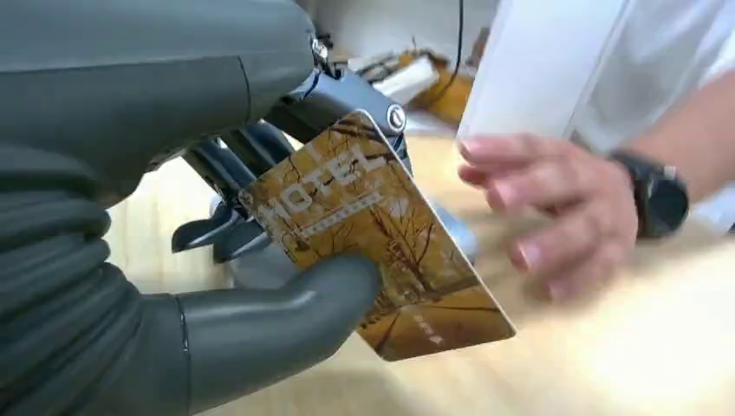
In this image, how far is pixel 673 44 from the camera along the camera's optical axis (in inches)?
20.96

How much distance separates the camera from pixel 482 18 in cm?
64.3

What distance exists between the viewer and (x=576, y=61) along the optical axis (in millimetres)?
470

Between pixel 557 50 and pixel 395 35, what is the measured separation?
50.2cm

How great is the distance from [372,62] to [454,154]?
0.899ft

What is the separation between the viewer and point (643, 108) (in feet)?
1.91

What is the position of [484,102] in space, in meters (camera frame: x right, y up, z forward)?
(0.133, 0.130, 0.448)

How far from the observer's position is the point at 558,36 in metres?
0.44

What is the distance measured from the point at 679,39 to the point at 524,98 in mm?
273

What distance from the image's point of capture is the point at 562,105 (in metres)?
0.49

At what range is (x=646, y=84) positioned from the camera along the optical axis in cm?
57.0

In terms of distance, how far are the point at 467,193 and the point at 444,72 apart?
0.28m

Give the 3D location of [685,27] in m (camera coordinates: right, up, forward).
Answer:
(0.440, 0.259, 0.519)

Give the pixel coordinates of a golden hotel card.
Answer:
[382, 251]

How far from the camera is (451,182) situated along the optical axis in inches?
13.16
